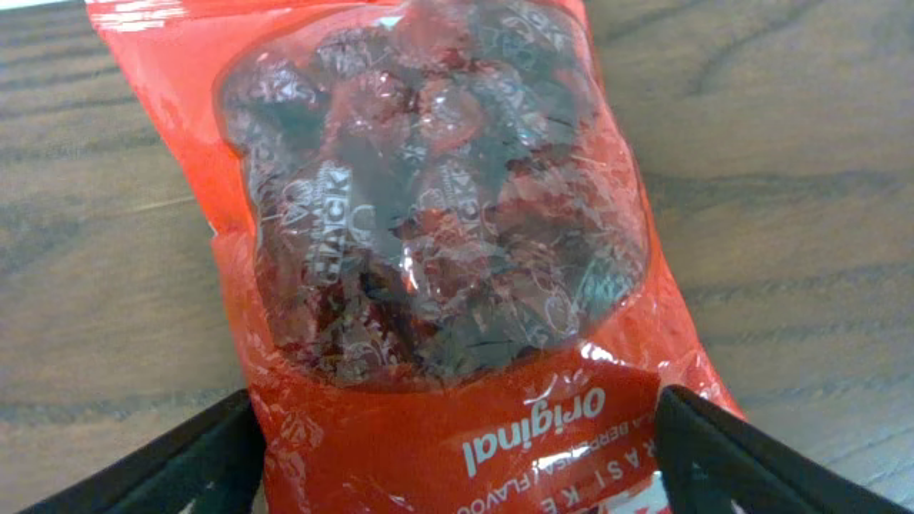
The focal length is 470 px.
Q: fingertips to the red snack bag at pixel 464,330 under 0.04 meters?
A: Yes.
